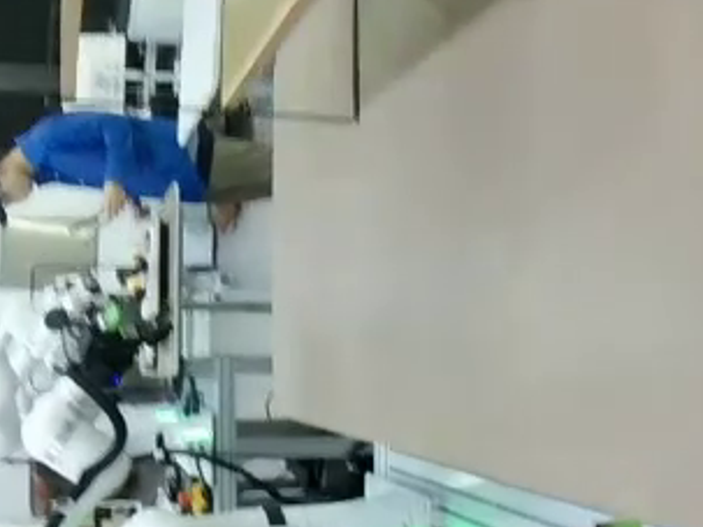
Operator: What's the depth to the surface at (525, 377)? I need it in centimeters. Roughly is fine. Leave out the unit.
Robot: 61
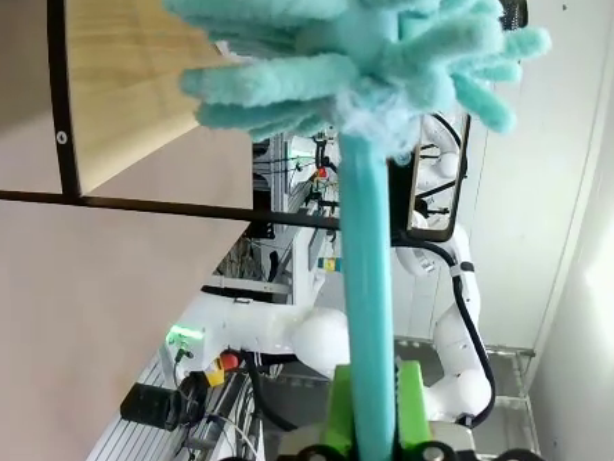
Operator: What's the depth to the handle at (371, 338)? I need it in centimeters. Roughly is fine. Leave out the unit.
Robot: 11
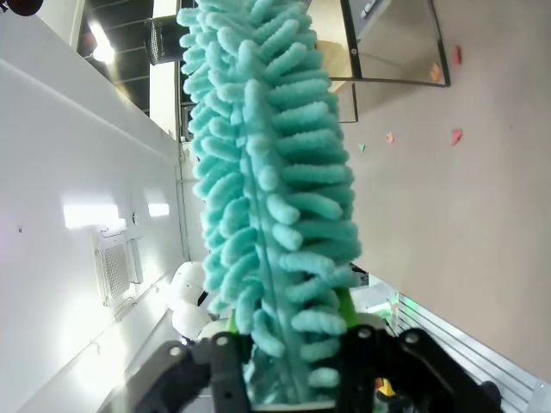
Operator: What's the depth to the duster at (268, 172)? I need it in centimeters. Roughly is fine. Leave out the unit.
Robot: 11
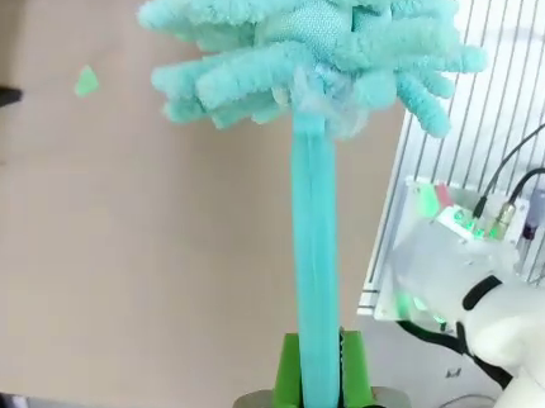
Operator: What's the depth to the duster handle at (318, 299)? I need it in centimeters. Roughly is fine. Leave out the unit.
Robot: 11
